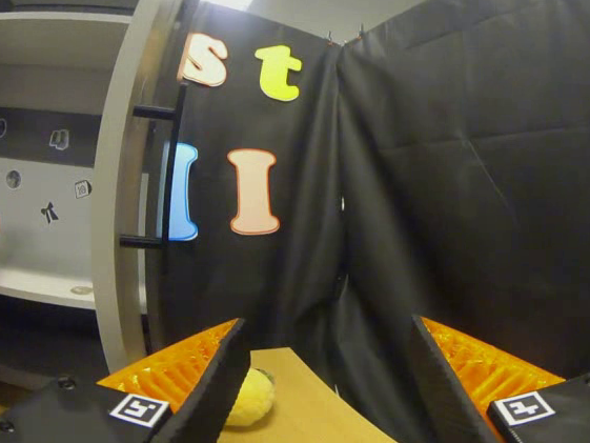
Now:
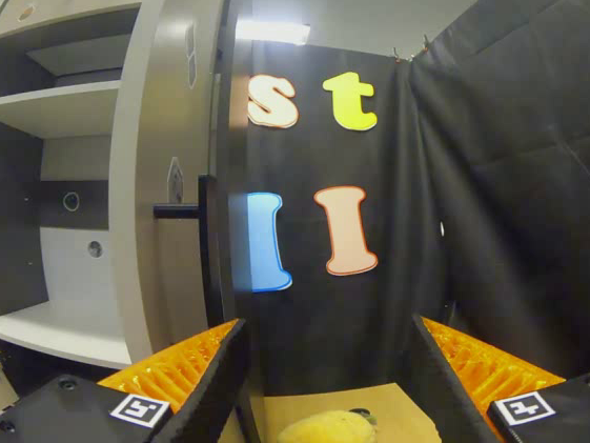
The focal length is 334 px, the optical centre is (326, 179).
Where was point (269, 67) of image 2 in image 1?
[209, 28]
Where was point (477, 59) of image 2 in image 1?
[405, 54]
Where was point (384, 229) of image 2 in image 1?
[289, 196]
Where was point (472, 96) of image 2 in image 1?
[393, 86]
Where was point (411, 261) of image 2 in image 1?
[311, 230]
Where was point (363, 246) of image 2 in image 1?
[267, 209]
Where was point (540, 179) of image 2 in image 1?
[440, 167]
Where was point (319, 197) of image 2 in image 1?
[232, 156]
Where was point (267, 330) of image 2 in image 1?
[172, 281]
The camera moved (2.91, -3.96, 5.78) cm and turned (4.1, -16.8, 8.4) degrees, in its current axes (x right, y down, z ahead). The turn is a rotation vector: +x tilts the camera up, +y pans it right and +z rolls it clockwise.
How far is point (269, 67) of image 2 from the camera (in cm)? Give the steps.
In image 1: (209, 28)
Lens distortion: too large to triangulate
Estimated depth ≈ 105.8 cm
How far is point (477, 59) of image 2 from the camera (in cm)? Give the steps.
In image 1: (405, 54)
Lens distortion: too large to triangulate
Estimated depth ≈ 84.8 cm
